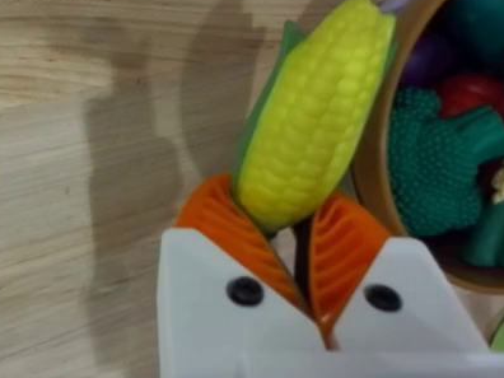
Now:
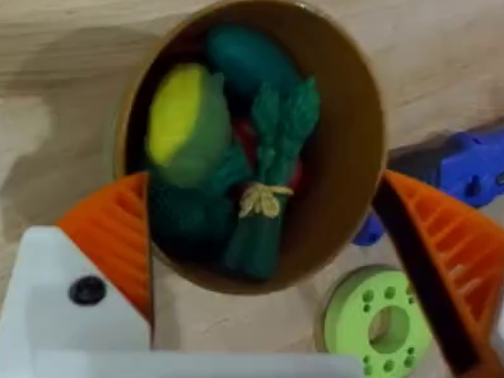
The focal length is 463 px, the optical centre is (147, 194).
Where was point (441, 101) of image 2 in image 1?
out of view
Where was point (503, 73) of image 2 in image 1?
out of view
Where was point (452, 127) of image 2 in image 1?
out of view
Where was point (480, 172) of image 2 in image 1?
out of view
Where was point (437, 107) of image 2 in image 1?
out of view
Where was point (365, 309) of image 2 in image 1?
out of view
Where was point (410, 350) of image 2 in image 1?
out of view
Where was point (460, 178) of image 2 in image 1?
out of view
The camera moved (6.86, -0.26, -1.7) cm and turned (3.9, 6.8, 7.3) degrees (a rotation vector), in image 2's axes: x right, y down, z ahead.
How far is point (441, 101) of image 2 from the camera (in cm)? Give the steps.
In image 1: out of view, so can't triangulate
Depth: about 33.5 cm
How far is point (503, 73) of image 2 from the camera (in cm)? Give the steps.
In image 1: out of view, so can't triangulate
Depth: about 34.8 cm
